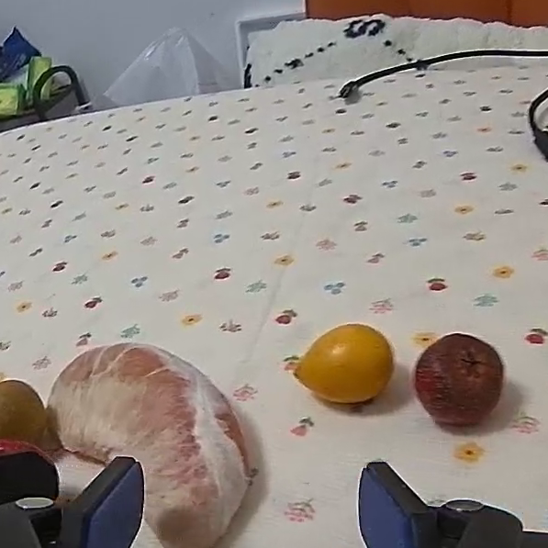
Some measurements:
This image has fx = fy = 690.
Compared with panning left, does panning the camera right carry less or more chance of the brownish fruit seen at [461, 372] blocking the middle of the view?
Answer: More.
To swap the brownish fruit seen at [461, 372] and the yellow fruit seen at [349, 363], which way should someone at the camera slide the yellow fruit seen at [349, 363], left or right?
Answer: Right.
